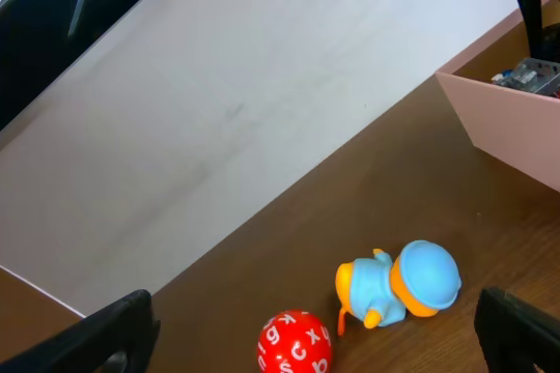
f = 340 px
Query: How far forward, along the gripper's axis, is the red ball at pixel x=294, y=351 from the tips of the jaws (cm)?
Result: 11 centimeters.
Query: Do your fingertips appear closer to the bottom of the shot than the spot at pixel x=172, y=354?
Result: No.
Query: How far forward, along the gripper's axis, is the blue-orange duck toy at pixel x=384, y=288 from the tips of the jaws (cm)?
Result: 14 centimeters.
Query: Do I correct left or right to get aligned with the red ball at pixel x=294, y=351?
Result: Left.
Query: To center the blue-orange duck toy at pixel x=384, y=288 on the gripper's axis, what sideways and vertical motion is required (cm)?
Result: Right 5 centimeters / down 12 centimeters.
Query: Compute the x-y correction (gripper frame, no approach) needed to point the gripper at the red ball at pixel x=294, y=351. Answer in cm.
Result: Left 2 centimeters / down 16 centimeters.
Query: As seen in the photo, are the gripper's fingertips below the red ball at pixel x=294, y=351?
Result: No.
